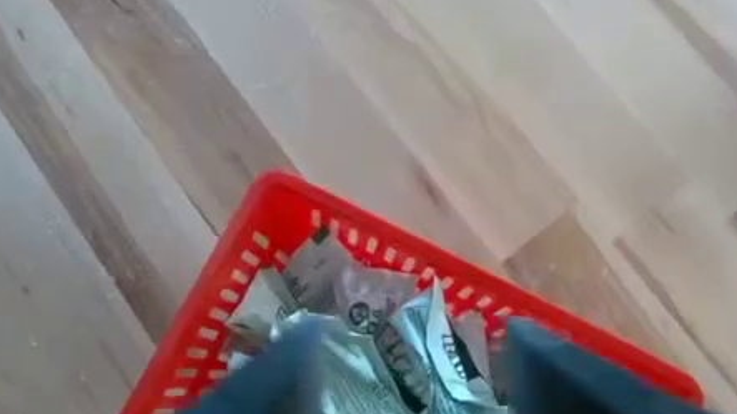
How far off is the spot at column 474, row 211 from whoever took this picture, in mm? 239 mm
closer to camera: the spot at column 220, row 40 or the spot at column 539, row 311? The spot at column 539, row 311
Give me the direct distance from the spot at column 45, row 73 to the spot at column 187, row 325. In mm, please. 164 mm
